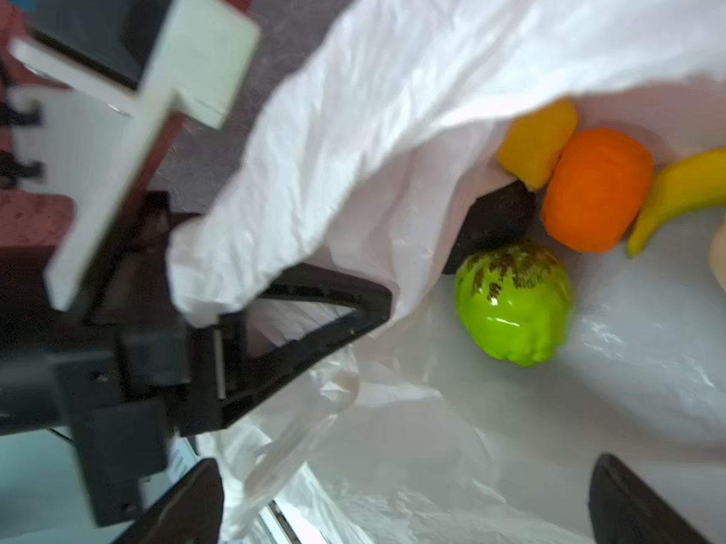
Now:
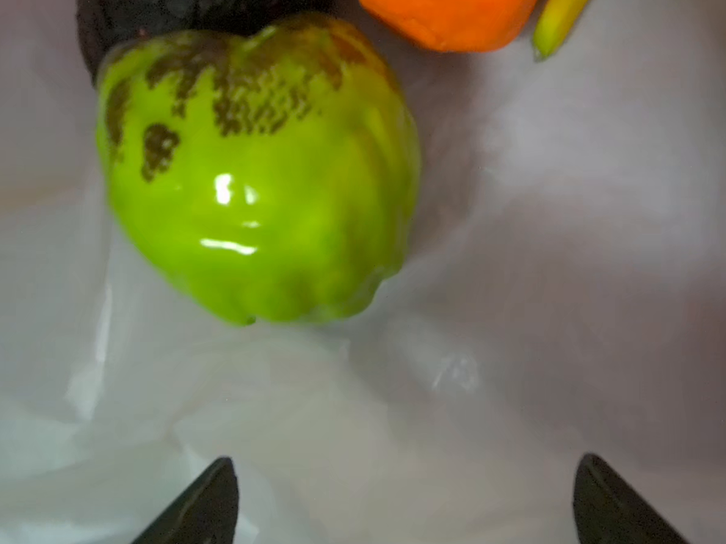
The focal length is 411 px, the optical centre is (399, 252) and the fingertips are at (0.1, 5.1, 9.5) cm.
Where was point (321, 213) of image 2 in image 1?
[545, 315]
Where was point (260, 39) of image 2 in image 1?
[523, 257]
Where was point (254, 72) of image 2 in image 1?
[525, 269]
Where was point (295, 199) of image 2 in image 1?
[536, 310]
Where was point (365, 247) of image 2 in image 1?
[556, 329]
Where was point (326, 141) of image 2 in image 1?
[547, 291]
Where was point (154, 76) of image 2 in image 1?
[491, 268]
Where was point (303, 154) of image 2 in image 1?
[540, 295]
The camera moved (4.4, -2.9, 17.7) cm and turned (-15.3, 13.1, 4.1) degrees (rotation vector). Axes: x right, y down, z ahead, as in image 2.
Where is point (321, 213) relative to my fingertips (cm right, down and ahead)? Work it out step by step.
Same point in image 1: (545, 315)
Lens distortion: small
Without the rotation = (545, 315) rotated by (15.3, -13.1, -4.1) degrees = (445, 197)
Parallax in x = 445 - 321 = 124 px
Pixels from centre = 445 - 399 = 46 px
Depth = (focal length × move right - pixels from centre × move ahead) / parallax = (411 × 4.4 - 46 × 17.7) / 124 = (1808.4 - 814.2) / 124 = 994.2 / 124 = 8.0 cm
Right of the camera = (x - centre x) × depth / focal length = (321 - 399) × 8.0 / 411 = -1.5 cm
Down from the camera = (y - centre y) × depth / focal length = (213 - 252) × 8.0 / 411 = -0.8 cm
Offset = (right, down, depth) - fingertips = (-1.5, -0.8, 8.0) - (0.1, 5.1, 9.5) = (-1.6, -5.9, -1.5) cm
Between the fingers? no
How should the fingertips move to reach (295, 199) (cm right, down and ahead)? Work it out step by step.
Same point in image 1: (536, 310)
Lens distortion: small
Without the rotation = (536, 310) rotated by (15.3, -13.1, -4.1) degrees = (437, 193)
Parallax in x = 437 - 295 = 142 px
Pixels from centre = 437 - 399 = 38 px
Depth = (focal length × move right - pixels from centre × move ahead) / parallax = (411 × 4.4 - 38 × 17.7) / 142 = (1808.4 - 672.6) / 142 = 1135.8 / 142 = 8.0 cm
Right of the camera = (x - centre x) × depth / focal length = (295 - 399) × 8.0 / 411 = -2.0 cm
Down from the camera = (y - centre y) × depth / focal length = (199 - 252) × 8.0 / 411 = -1.0 cm
Offset = (right, down, depth) - fingertips = (-2.0, -1.0, 8.0) - (0.1, 5.1, 9.5) = (-2.1, -6.1, -1.5) cm
Between the fingers? no
